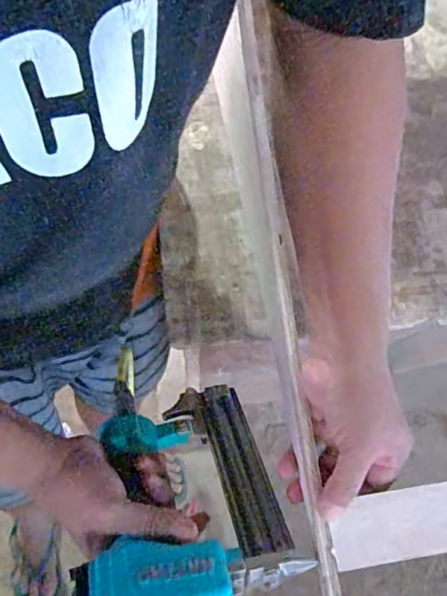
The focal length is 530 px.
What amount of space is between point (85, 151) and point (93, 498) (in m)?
0.246

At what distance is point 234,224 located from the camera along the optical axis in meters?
0.549

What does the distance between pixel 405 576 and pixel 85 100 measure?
1.187 m

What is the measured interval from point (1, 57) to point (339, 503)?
345 mm

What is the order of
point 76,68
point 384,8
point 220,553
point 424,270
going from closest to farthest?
point 76,68 < point 384,8 < point 220,553 < point 424,270

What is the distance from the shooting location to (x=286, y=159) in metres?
0.401

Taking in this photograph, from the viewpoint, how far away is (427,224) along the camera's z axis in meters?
0.568

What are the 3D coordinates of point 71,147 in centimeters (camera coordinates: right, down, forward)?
(-7.4, -7.2, 26.7)

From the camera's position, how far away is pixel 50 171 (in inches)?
10.86

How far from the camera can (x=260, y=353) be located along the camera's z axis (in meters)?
0.657

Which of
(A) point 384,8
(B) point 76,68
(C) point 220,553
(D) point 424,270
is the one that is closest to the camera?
(B) point 76,68

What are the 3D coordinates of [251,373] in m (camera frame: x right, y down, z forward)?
(0.038, 0.102, 0.700)

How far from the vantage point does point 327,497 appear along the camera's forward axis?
389 millimetres

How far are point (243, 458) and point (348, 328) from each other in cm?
15.8

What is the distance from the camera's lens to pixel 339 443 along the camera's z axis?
381 millimetres

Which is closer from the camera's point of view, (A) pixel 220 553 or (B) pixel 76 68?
(B) pixel 76 68

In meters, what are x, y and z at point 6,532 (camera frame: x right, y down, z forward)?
(-0.472, 0.512, 1.121)

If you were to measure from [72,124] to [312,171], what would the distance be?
0.181 meters

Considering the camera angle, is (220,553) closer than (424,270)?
Yes

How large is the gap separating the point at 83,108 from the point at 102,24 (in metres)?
0.039

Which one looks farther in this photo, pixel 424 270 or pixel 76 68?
pixel 424 270

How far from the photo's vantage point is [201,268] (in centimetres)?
52.8

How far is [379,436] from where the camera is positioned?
371mm
